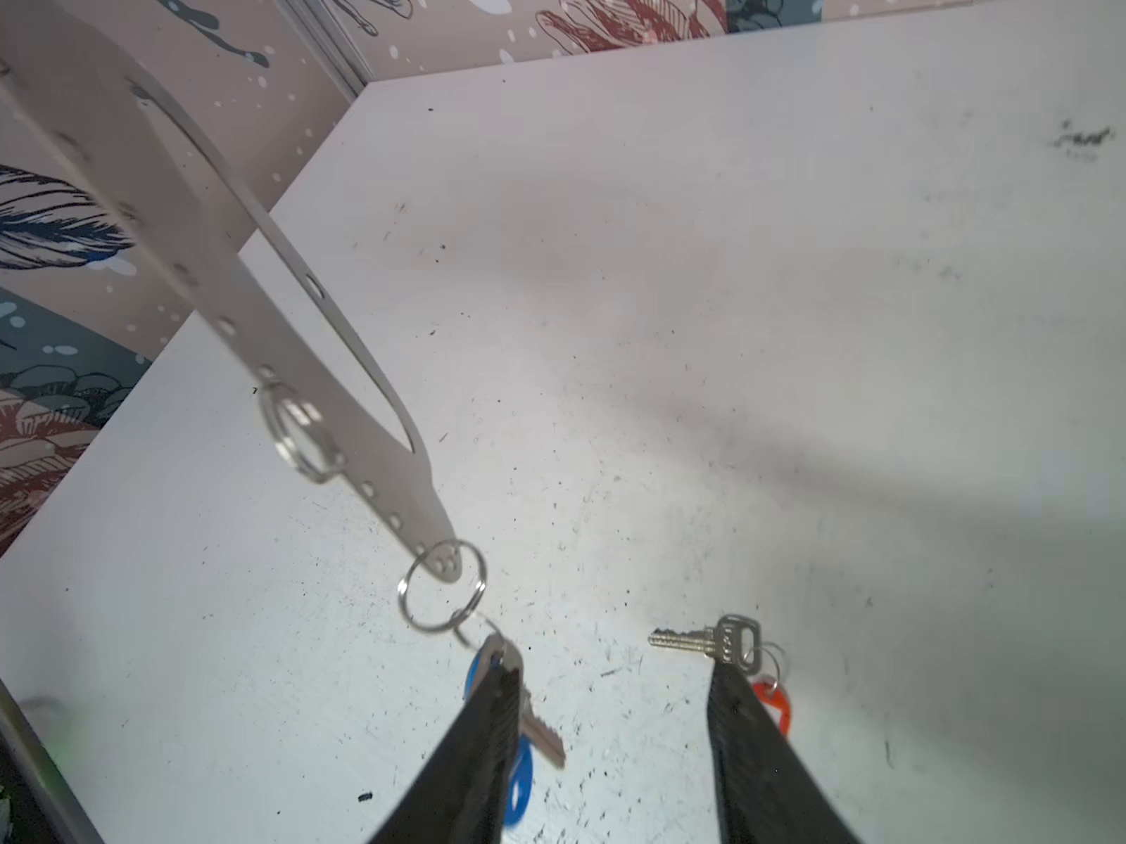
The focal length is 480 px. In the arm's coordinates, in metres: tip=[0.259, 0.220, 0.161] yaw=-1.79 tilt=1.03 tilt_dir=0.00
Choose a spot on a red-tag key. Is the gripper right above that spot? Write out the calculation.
Red-tag key: at (720, 638)
Going straight down, the gripper lands at: (721, 698)
Offset right in the image ~ 0.003 m
Offset up in the image ~ 0.023 m
Image right, in the arm's axes = (cos(yaw), sin(yaw)) = (cos(-1.79), sin(-1.79)) = (-0.217, -0.976)
Image up, in the arm's axes = (-sin(yaw), cos(yaw)) = (0.976, -0.217)
Move = offset right * image right + offset up * image up = 0.003 * (-0.217, -0.976) + 0.023 * (0.976, -0.217) = (0.022, -0.008) m
New position = tip + move = (0.259, 0.220) + (0.022, -0.008) = (0.281, 0.212) m
Distance to move = sqrt(0.022**2 + (-0.008)**2) = 0.023 m
Lined up (within 0.02 m)? 0.023 >= 0.02, so no
